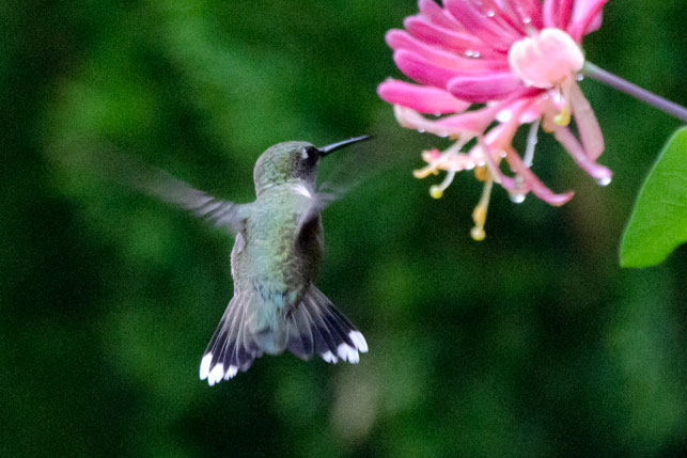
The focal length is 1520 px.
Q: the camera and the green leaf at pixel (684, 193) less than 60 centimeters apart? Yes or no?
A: yes
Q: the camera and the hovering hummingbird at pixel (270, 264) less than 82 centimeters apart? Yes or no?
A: yes
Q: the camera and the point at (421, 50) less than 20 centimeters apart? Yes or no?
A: no
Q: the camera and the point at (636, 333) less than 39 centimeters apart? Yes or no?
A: no
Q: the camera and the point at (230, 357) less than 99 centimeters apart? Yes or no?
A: yes
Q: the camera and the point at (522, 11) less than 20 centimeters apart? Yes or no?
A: no
